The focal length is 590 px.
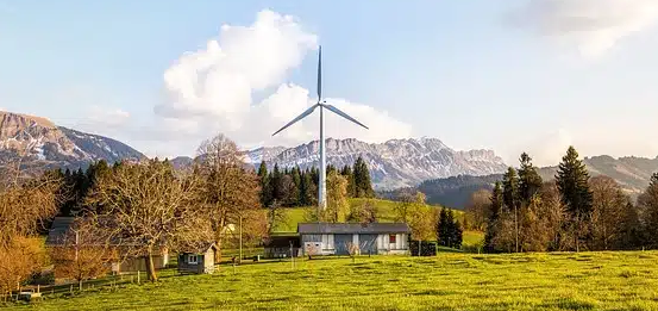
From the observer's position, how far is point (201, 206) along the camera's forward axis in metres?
62.1

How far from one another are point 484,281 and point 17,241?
43.7 meters

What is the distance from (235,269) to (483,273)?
28.2 metres

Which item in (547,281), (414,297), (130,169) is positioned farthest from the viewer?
(130,169)

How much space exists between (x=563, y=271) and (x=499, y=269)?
180 inches

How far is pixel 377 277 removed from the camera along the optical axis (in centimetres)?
3925

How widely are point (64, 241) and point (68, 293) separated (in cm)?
2265

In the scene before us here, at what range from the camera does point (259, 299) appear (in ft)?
90.1

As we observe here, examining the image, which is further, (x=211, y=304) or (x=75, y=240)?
(x=75, y=240)

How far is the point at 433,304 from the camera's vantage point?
21.7m

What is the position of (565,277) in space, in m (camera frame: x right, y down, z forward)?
(13.55, 6.95, 33.69)

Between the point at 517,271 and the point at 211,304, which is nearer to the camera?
the point at 211,304

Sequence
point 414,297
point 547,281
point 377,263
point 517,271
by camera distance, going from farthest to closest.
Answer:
point 377,263 > point 517,271 > point 547,281 > point 414,297

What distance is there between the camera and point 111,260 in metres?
70.8

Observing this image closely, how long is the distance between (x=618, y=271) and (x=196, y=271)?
4481 centimetres

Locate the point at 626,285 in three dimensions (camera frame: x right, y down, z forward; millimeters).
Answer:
(13857, 6047, 27453)

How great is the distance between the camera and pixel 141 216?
5349cm

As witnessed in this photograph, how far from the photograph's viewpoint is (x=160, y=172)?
56956 mm

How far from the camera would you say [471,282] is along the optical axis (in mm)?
31705

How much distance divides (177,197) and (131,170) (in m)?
12.8

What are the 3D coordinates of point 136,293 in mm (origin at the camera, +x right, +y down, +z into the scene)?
(-12744, 9124, 38497)

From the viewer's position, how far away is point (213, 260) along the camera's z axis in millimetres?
69725

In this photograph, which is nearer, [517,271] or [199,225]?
[517,271]
